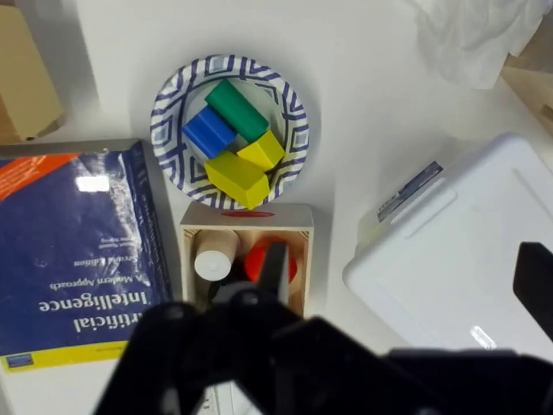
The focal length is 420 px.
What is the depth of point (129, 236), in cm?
41.2
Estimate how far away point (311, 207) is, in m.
0.486
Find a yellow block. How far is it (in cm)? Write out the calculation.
Position in the image: (237, 176)
Edge pixels: (212, 159), (265, 196)
Span in the image = √((265 − 212)² + (196 − 159)²) = 65 px
Actual span ≈ 6.3 cm
Distance = focal length × actual span / span in the image = 420 × 6.3 / 65 = 40.7 cm
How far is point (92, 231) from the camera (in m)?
0.406
